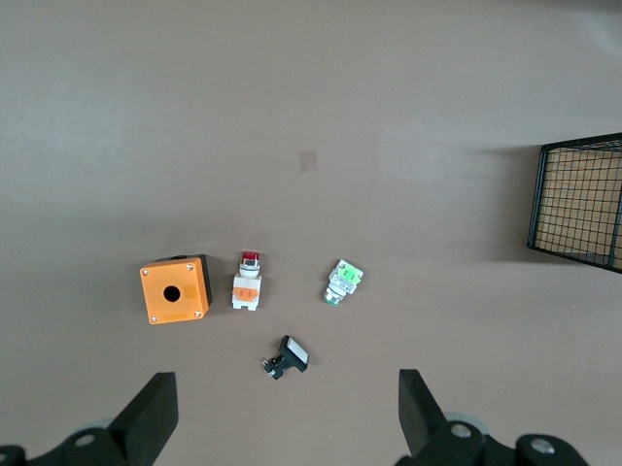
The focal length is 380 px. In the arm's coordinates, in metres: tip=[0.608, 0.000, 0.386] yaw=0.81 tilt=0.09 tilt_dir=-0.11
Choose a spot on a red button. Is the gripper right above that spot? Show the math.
Red button: at (248, 282)
Where the gripper would land: (293, 238)
Offset right in the picture ≈ -0.064 m
Offset up in the picture ≈ -0.056 m
Picture right, in the arm's axes = (cos(yaw), sin(yaw)) = (cos(0.81), sin(0.81)) = (0.689, 0.724)
Picture up, in the arm's axes = (-sin(yaw), cos(yaw)) = (-0.724, 0.689)
Move = offset right × picture right + offset up × picture up = -0.064 × (0.689, 0.724) + (-0.056) × (-0.724, 0.689) = (-0.004, -0.085) m
Target = tip + move = (0.608, 0.000) + (-0.004, -0.085) = (0.604, -0.085) m
Distance to move = √((-0.004)² + (-0.085)²) = 0.085 m
Lined up (within 0.02 m)? 0.085 ≥ 0.02, so no
